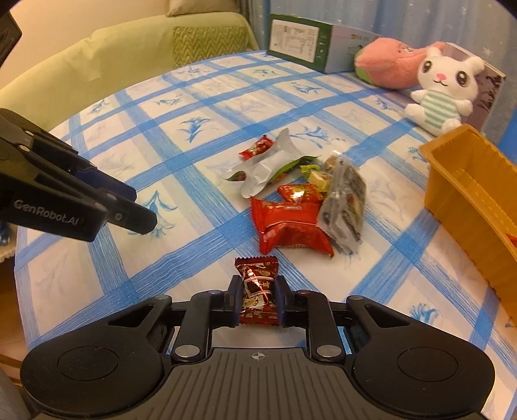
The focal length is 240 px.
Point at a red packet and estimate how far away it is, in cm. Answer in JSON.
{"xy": [264, 142], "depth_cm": 25.5}
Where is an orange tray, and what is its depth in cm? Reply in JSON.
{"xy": [455, 191], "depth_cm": 17.0}
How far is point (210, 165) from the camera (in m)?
0.259
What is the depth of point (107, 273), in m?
0.177
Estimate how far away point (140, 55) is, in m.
0.963
